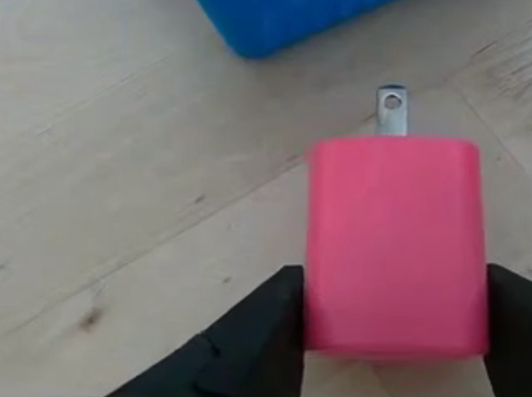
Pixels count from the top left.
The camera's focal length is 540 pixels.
- distance from fingertips to the pink plug adapter, in centimetres? Spell it out.
- Two centimetres.
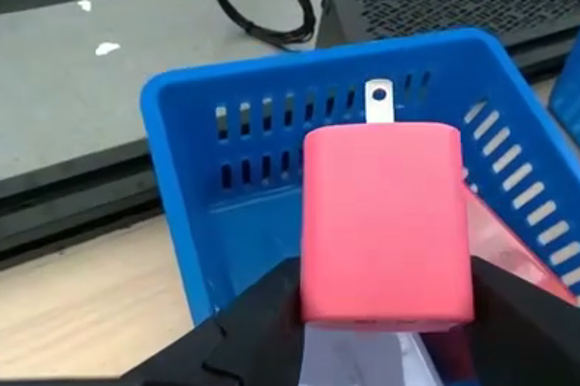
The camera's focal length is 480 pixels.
- distance from fingertips to the metal prong located at (379, 108), in centimetres? Spell it out.
- Five centimetres.
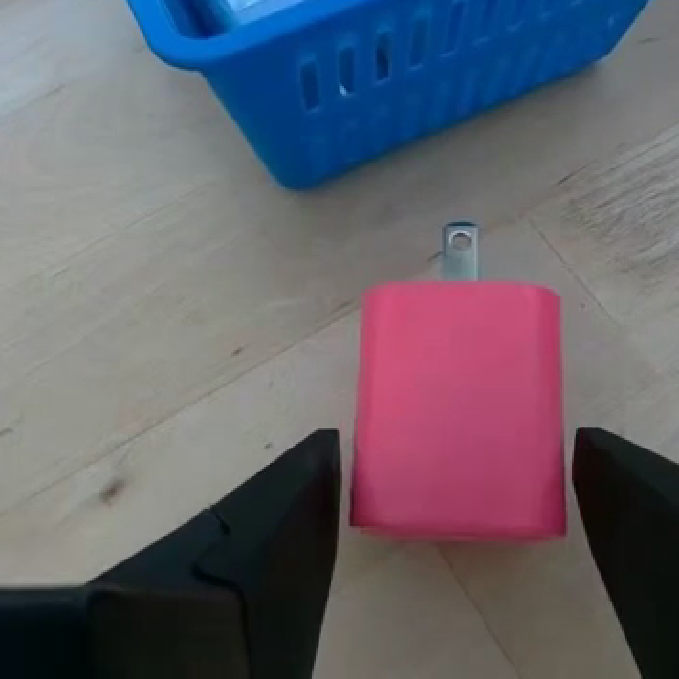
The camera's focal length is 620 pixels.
- distance from fingertips to the pink plug block, in centimetres? Spell it out.
- Two centimetres.
